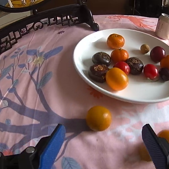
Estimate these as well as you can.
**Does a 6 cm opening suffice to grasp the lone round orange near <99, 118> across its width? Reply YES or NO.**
YES.

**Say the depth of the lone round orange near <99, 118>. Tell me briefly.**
The camera sees the lone round orange near <99, 118> at a depth of 16.2 cm.

